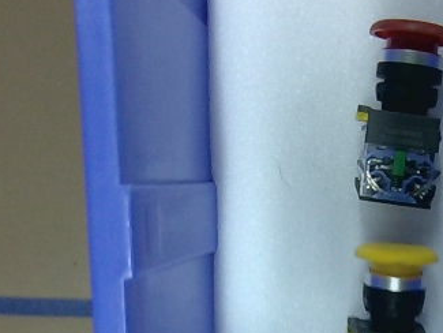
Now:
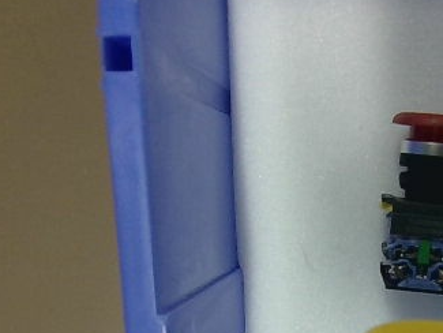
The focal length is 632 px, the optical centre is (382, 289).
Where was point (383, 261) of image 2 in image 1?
[358, 174]
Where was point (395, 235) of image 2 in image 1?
[371, 145]
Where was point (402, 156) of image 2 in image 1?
[380, 66]
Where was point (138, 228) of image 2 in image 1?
[102, 93]
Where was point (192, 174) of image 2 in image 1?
[164, 63]
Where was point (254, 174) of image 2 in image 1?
[230, 86]
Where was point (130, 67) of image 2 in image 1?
out of view
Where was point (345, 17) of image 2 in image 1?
out of view
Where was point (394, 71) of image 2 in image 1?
out of view
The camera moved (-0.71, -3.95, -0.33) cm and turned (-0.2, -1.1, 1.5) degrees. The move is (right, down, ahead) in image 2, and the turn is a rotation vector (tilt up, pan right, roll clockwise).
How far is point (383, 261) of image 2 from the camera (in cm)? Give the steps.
Match in image 1: (358, 174)
Lens distortion: small
Corrected for the turn = (358, 174) rotated by (0.2, 1.1, -1.5) degrees = (367, 172)
Shift in y = 172 - 261 = -89 px
Pixels from centre = 172 - 289 = -117 px
Depth = (focal length * move down - pixels from centre * move ahead) / shift = (632 * (-3.95) - (-117) * (-0.33)) / (-89) = (-2496.4 - 38.61) / (-89) = -2535.01 / (-89) = 28.5 cm
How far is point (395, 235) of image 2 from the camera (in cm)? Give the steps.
Match in image 1: (371, 145)
Lens distortion: small
Corrected for the turn = (371, 145) rotated by (0.2, 1.1, -1.5) degrees = (379, 143)
Shift in y = 143 - 235 = -92 px
Pixels from centre = 143 - 289 = -146 px
Depth = (focal length * move down - pixels from centre * move ahead) / shift = (632 * (-3.95) - (-146) * (-0.33)) / (-92) = (-2496.4 - 48.18) / (-92) = -2544.58 / (-92) = 27.7 cm
